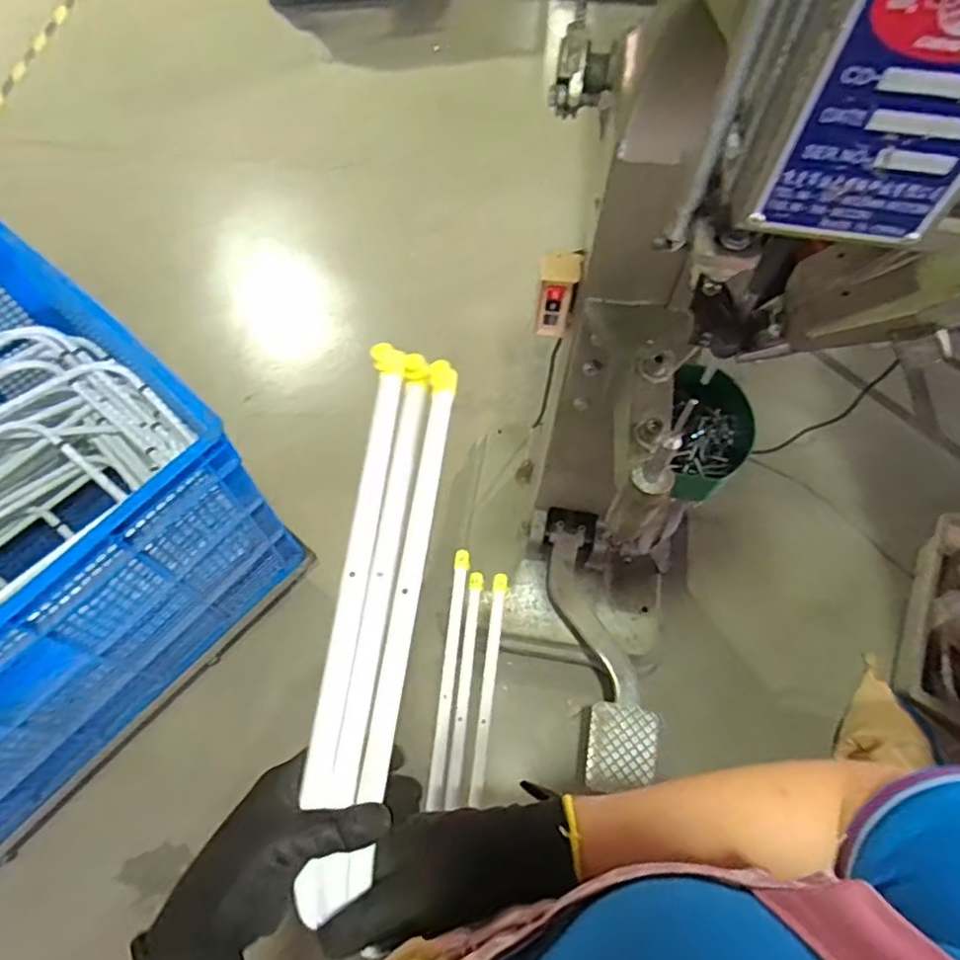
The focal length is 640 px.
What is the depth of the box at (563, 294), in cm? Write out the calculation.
Edges: (564, 252), (552, 337)
Real span ≈ 11.0 cm
Span in pixels = sqrt((564 - 552)^2 + (337 - 252)^2) = 86 px
Distance from the camera = focal length * real span / span in pixels = 640 * 11.0 / 86 = 81.9 cm
